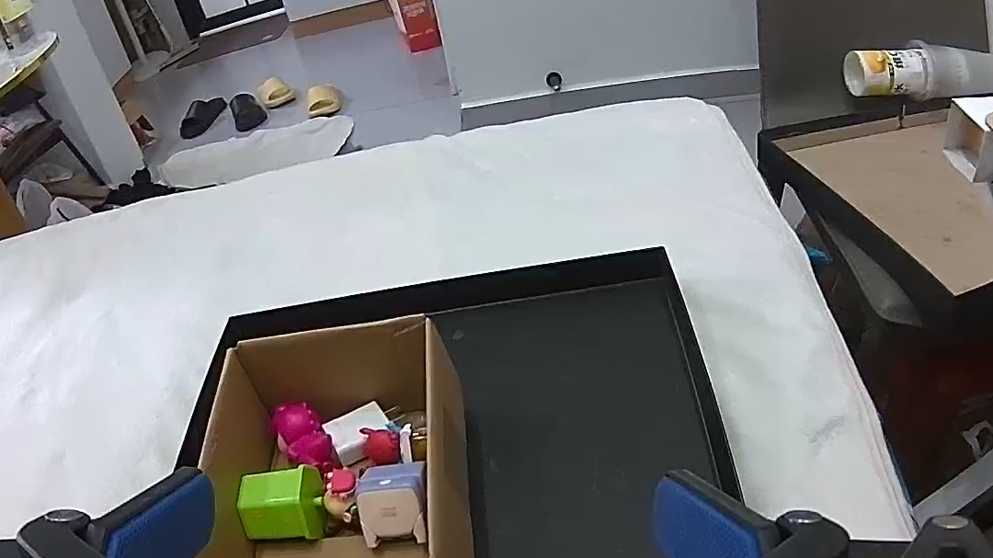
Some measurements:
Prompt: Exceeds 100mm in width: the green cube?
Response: No.

